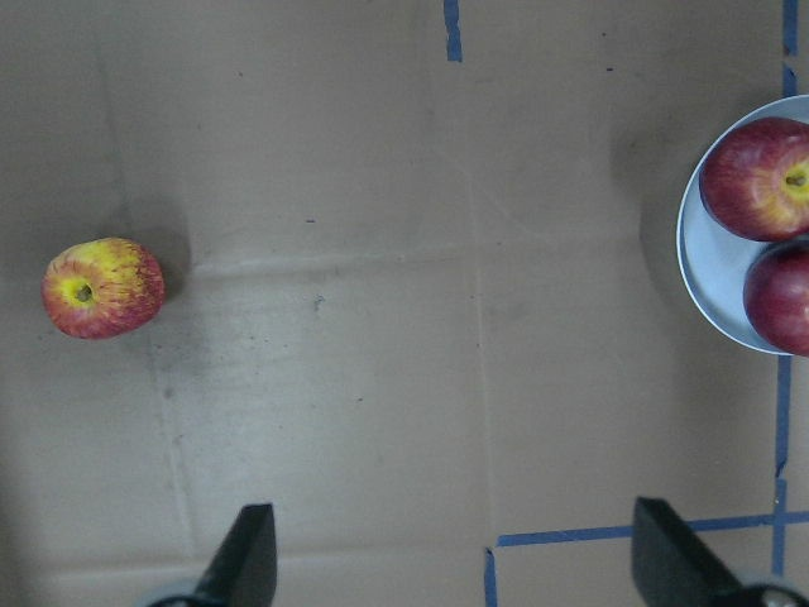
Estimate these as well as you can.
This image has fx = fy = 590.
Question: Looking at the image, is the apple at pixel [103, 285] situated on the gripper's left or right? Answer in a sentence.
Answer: Aligning the TCP with the apple at pixel [103, 285] requires a shift to the left.

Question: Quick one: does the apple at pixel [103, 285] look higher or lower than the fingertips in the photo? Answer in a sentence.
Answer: The apple at pixel [103, 285] is higher in the photo.

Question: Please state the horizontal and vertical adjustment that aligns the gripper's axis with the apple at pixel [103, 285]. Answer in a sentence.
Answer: The alignment correction needed for the apple at pixel [103, 285] in the gripper's frame is 206 mm to the left and 48 mm up.

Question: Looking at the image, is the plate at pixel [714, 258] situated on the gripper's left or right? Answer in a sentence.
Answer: Aligning the TCP with the plate at pixel [714, 258] requires a shift to the right.

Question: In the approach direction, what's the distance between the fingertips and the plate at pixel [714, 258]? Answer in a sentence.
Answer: To be level with the plate at pixel [714, 258], the gripper must still advance 277 mm.

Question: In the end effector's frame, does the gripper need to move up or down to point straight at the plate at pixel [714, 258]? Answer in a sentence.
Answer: For pointing at the plate at pixel [714, 258], the required vertical shift in gripper coordinates is up.

